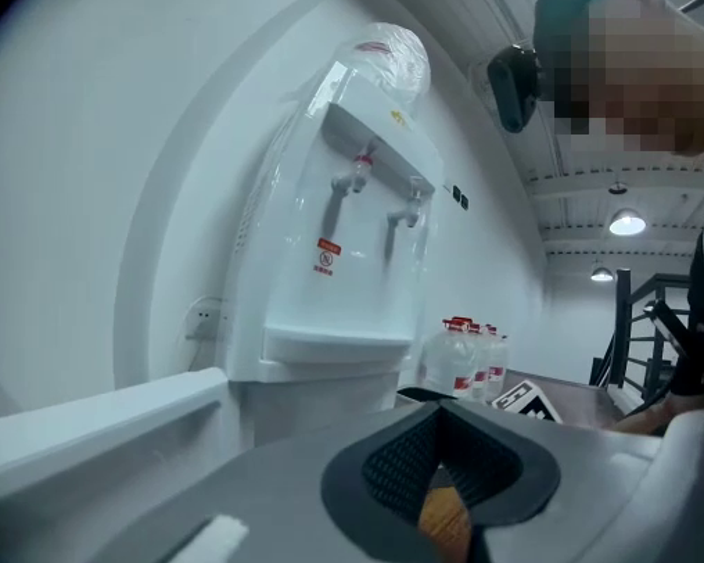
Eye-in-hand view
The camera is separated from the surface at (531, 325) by 2952 mm.
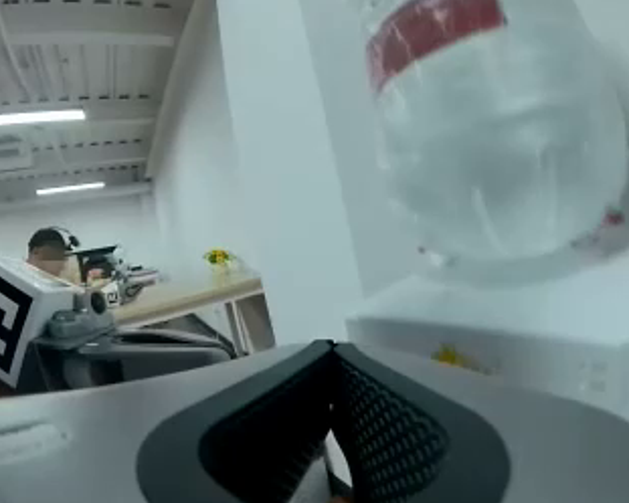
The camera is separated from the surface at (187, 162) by 2763 mm.
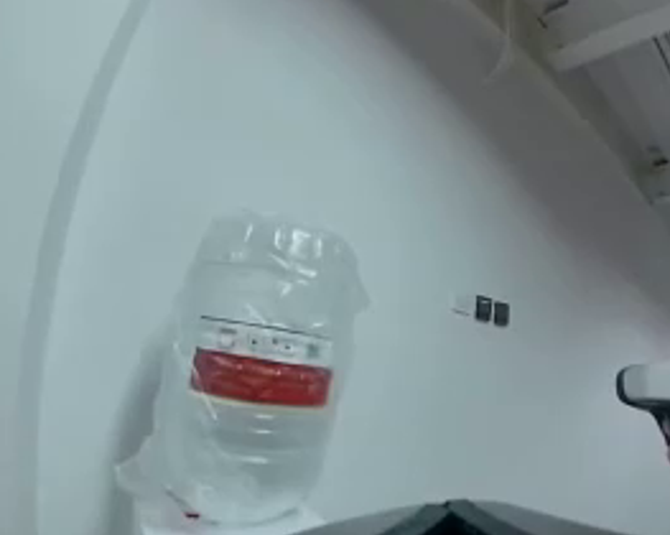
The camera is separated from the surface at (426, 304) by 1239 mm.
